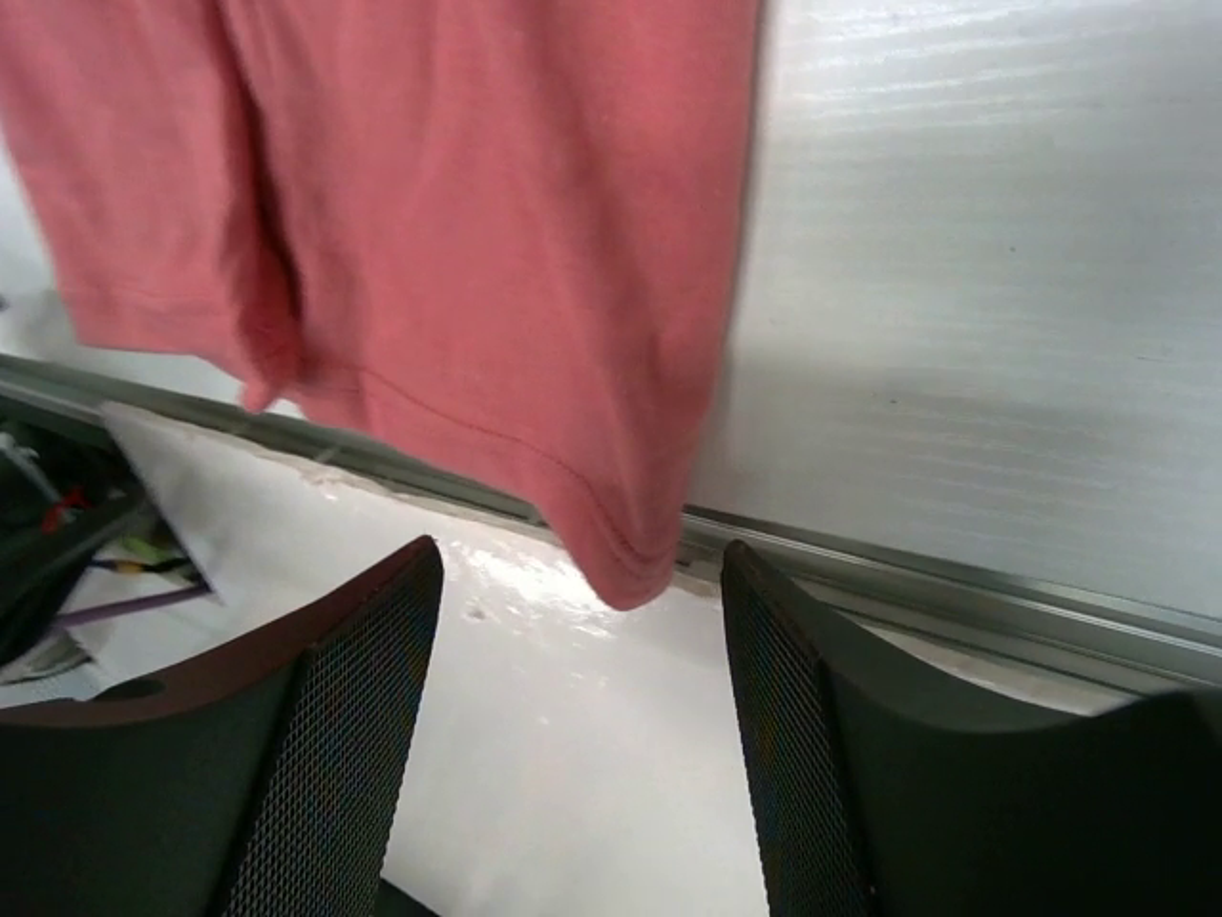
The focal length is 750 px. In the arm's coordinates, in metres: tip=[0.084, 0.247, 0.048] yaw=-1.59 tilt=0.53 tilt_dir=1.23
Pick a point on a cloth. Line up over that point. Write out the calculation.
Cloth: pixel (443, 220)
Where the gripper would land: (626, 495)
Error right in the picture ≈ -0.053 m
Error up in the picture ≈ 0.046 m
Picture right, in the arm's axes = (cos(yaw), sin(yaw)) = (cos(-1.59), sin(-1.59)) = (-0.019, -1.000)
Picture up, in the arm's axes = (-sin(yaw), cos(yaw)) = (1.000, -0.019)
Move = error right × picture right + error up × picture up = -0.053 × (-0.019, -1.000) + 0.046 × (1.000, -0.019) = (0.047, 0.052) m
New position = tip + move = (0.084, 0.247) + (0.047, 0.052) = (0.131, 0.299) m
Distance to move = √(0.047² + 0.052²) = 0.070 m
Lined up already (within 0.02 m)? 0.070 ≥ 0.02, so no
